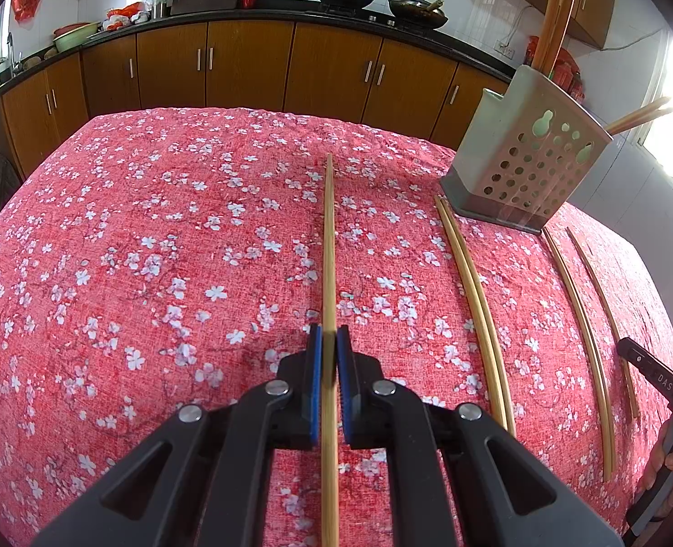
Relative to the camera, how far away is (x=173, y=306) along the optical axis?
0.122 metres

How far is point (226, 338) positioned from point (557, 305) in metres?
0.251

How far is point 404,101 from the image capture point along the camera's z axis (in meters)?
1.117

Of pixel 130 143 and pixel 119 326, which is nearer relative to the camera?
pixel 119 326

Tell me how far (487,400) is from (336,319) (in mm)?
96

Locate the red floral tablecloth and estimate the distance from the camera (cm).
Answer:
(146,252), 13.6 cm

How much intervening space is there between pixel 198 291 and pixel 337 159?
168 mm

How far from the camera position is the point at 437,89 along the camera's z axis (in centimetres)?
105.1

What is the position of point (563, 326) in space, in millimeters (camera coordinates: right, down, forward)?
(190, 45, 172)

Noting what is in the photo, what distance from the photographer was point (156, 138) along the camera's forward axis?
209mm

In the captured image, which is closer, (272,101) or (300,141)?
(300,141)

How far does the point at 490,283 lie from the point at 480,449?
0.153 meters

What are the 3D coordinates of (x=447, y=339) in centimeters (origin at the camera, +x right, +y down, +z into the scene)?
(6.2, 3.7, 14.5)

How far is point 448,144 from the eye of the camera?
1.305 m

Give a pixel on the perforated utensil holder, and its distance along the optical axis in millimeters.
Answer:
(532, 161), 175 millimeters

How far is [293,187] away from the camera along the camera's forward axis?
197 millimetres

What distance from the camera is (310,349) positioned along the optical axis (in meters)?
0.101

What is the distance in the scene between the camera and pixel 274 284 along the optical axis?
14.3 centimetres

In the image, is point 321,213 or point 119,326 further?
point 321,213
